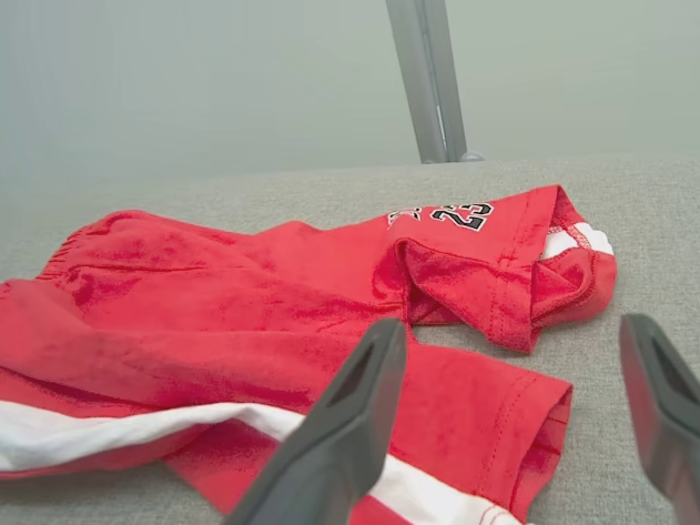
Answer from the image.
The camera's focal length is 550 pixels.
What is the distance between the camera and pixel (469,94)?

Approximately 76.5 cm

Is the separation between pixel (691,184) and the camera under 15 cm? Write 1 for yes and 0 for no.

0

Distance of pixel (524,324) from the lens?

Approximately 23.3 cm

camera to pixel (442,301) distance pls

Approximately 25.8 cm

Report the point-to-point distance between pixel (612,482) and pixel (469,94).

Approximately 66.8 cm

